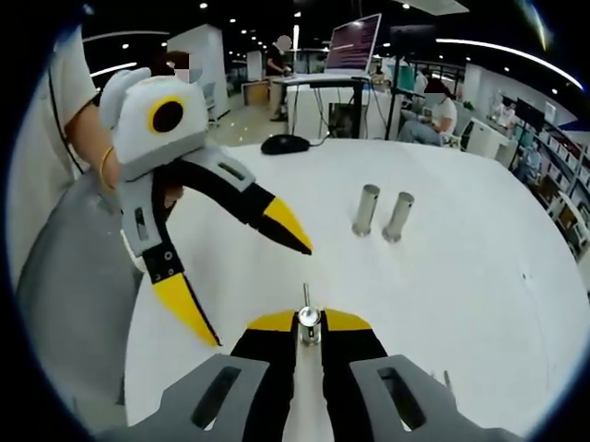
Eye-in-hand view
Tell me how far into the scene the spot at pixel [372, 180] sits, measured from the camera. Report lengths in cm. 33.2
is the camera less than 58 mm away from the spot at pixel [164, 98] No
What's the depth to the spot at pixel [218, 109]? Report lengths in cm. 336.5
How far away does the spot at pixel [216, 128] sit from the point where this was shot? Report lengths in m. 3.175
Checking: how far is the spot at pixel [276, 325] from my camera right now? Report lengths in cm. 9.0
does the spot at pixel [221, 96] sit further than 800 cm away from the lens No
